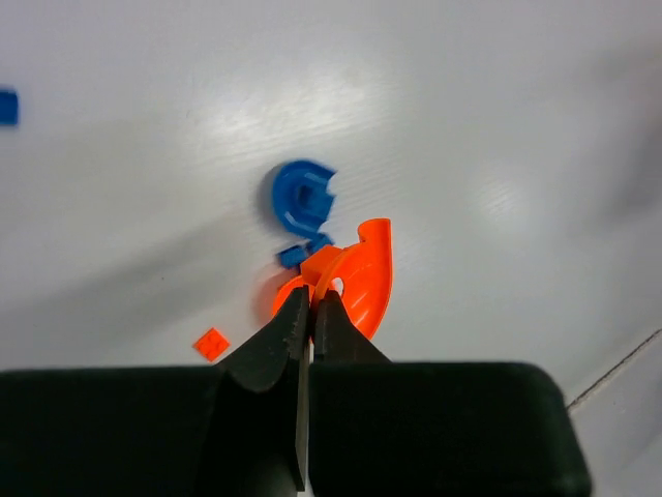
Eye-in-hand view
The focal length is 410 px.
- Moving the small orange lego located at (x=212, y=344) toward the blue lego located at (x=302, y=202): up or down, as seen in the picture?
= up
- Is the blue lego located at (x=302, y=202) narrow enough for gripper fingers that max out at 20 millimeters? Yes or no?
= No.
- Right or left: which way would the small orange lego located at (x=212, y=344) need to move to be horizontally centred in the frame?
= right
